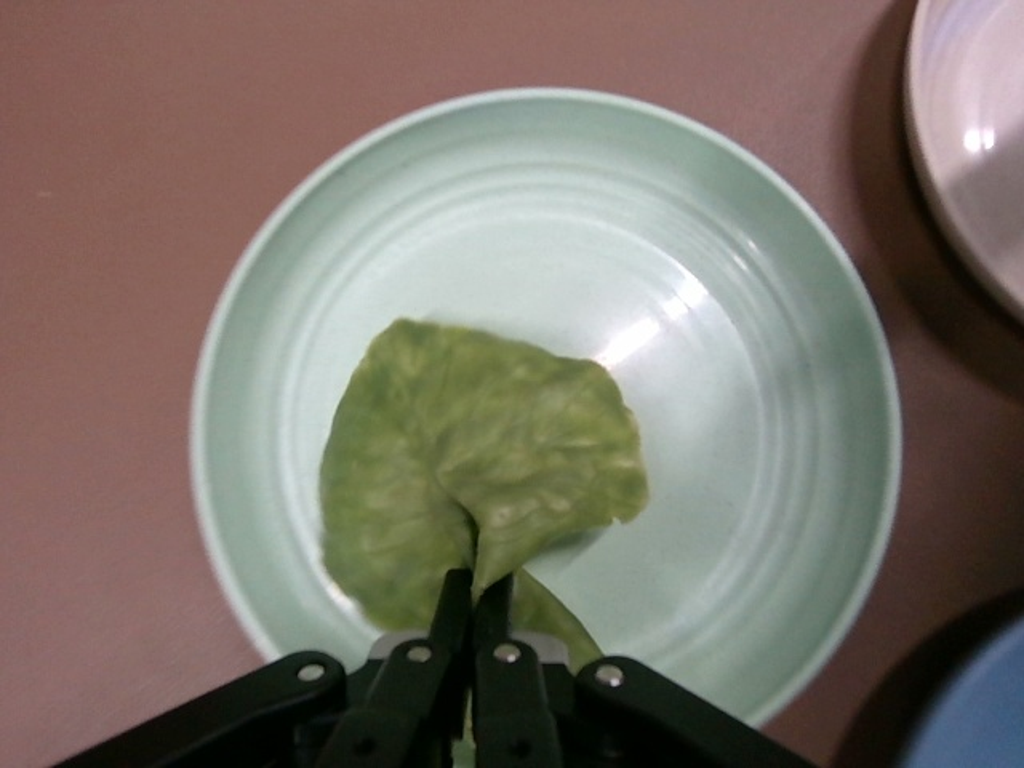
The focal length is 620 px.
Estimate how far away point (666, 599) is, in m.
0.18
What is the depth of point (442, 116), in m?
0.19
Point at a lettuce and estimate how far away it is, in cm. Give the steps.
Pixel: (472, 474)
Endpoints: (326, 450), (603, 527)
Size in the image = sqrt((603 - 326)**2 + (527 - 450)**2) = 288 px
Real size ~ 7.9 cm
Distance = focal length * real size / size in the image = 620 * 7.9 / 288 = 17.0 cm
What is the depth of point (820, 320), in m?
0.19
